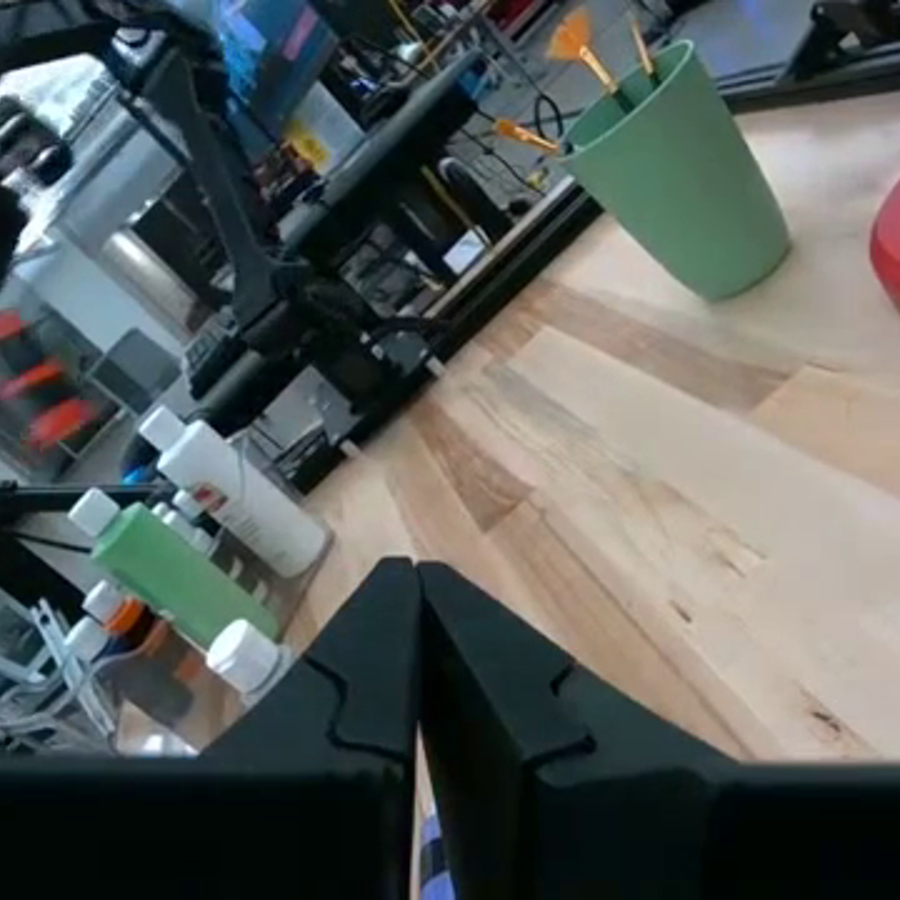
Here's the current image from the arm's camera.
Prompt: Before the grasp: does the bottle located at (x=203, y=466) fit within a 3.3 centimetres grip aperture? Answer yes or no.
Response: No.

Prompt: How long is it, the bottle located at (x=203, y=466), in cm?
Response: In real life, the bottle located at (x=203, y=466) is about 16.6 centimetres long.

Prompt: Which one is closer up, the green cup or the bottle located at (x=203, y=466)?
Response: Between the green cup and the bottle located at (x=203, y=466), the one closer to the camera is the green cup.

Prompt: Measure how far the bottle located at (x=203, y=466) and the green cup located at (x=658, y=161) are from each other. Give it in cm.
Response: A straight line from the bottle located at (x=203, y=466) to the green cup located at (x=658, y=161) would be 35.6 centimetres long.

